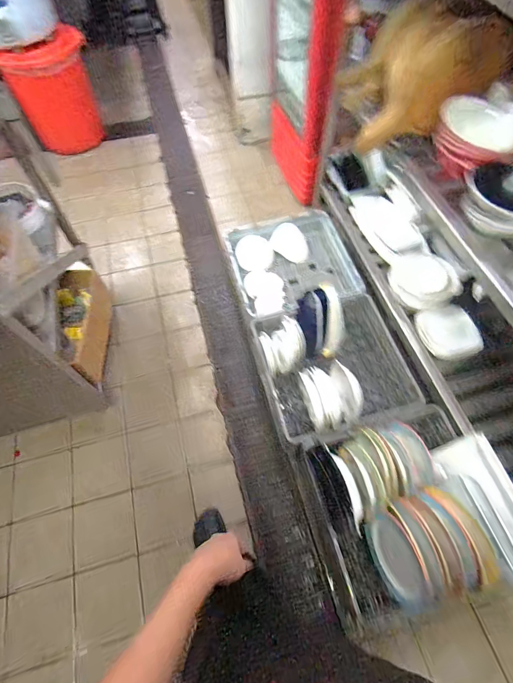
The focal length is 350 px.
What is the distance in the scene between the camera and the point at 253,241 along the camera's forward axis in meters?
1.547

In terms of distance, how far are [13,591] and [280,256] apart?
59.69 inches

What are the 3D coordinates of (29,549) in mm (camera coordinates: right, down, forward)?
(-724, 667, 1125)

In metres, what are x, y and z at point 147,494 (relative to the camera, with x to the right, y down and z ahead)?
(-0.373, 0.523, 1.202)

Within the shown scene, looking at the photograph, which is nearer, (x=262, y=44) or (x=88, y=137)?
(x=262, y=44)

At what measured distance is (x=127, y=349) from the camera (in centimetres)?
144.1

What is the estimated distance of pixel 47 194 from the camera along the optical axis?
115.7 cm

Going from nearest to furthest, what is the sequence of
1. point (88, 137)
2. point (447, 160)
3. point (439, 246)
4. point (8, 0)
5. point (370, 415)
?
1. point (447, 160)
2. point (370, 415)
3. point (439, 246)
4. point (8, 0)
5. point (88, 137)

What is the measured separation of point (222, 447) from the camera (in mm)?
1287

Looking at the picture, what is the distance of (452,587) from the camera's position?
32.82 inches

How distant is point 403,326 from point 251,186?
1.107 m

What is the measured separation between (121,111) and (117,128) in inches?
5.16

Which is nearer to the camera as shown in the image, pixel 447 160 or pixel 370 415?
pixel 447 160

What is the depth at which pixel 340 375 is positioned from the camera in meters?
1.179

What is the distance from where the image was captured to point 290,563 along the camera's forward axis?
1.106 m

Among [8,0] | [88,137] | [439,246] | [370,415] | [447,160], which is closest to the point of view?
[447,160]

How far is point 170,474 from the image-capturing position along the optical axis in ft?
4.033

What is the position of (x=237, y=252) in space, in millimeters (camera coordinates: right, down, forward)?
(-81, -385, 1518)

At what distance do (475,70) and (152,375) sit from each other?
1461mm

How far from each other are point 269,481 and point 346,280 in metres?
0.846

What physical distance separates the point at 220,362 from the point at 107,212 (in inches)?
40.56

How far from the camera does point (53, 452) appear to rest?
124.2 cm
